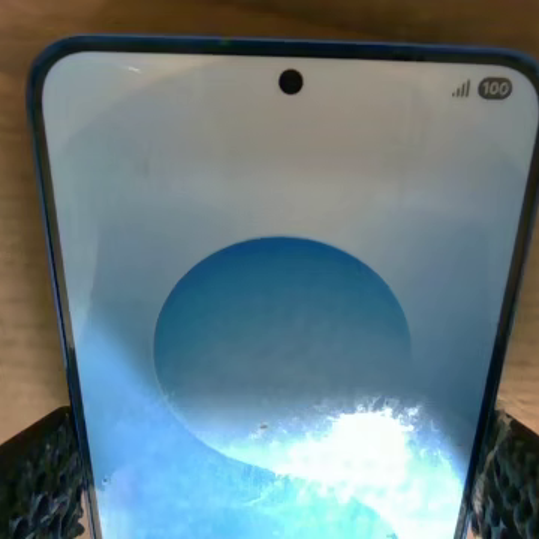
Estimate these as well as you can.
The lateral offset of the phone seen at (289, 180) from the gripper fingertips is 0.1 cm to the right.
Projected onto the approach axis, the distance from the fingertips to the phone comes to 0.8 cm.
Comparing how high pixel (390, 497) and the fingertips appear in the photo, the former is lower.
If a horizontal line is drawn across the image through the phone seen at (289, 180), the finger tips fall below it.
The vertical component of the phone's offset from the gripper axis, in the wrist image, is 5.0 cm up.
